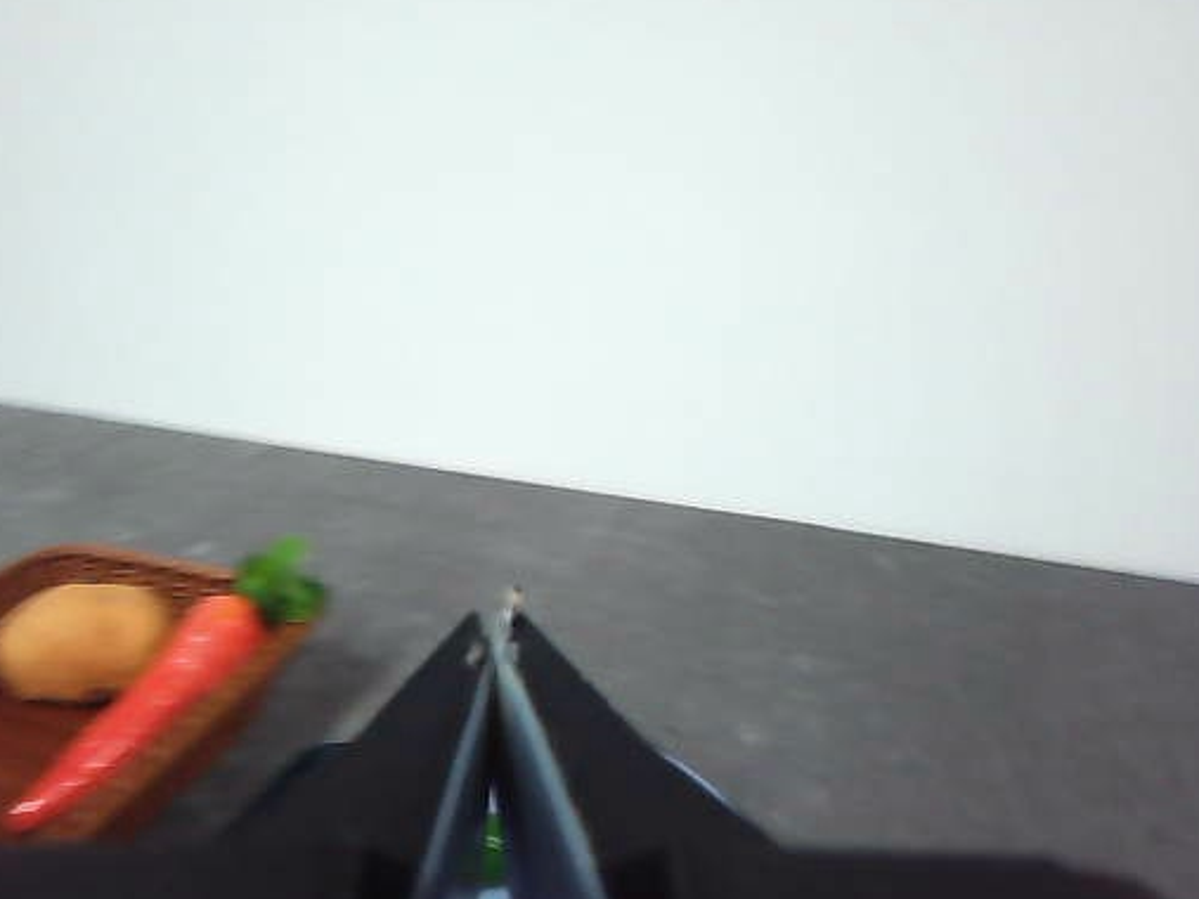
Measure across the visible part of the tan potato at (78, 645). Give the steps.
Physical span: about 5.9 cm
Opposite edges: (78, 585), (78, 701)
Apparent span = 701 - 585 = 116 px
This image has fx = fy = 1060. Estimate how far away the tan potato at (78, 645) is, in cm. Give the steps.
Distance = focal length * physical span / apparent span = 1060 * 5.9 / 116 = 53.9 cm
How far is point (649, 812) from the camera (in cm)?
8.4
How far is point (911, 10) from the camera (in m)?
0.66
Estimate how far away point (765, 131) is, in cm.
71.6
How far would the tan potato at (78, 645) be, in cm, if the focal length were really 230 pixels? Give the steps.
Distance = focal length * physical span / apparent span = 230 * 5.9 / 116 = 11.7 cm
